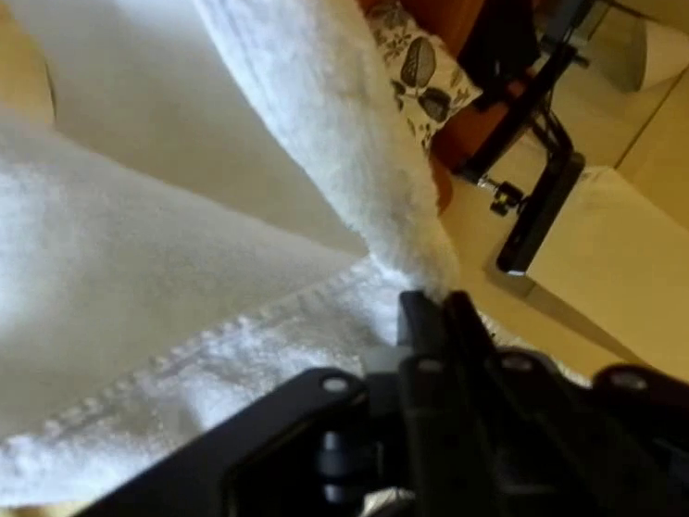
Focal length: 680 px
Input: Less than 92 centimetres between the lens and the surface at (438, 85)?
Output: no
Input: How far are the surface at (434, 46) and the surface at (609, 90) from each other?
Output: around 199 centimetres
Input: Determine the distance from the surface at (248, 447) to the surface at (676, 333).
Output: around 250 centimetres
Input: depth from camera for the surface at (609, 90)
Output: around 356 centimetres
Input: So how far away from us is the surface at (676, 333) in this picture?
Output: around 232 centimetres
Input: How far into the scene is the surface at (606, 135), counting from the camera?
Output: around 337 centimetres
